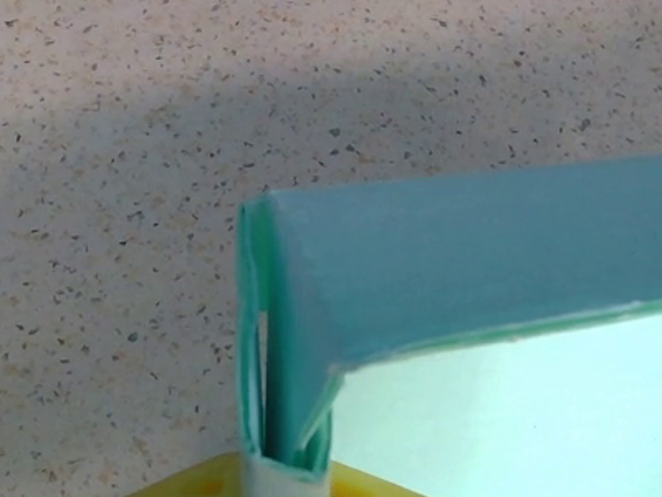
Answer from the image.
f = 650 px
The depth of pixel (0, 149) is 221 mm.
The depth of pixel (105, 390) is 199 mm.
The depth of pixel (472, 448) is 120 mm.
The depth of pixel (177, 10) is 261 mm.
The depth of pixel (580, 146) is 277 mm.
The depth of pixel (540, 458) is 128 mm.
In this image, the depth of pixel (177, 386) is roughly 204 mm.
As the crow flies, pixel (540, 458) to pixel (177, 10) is 218 mm.
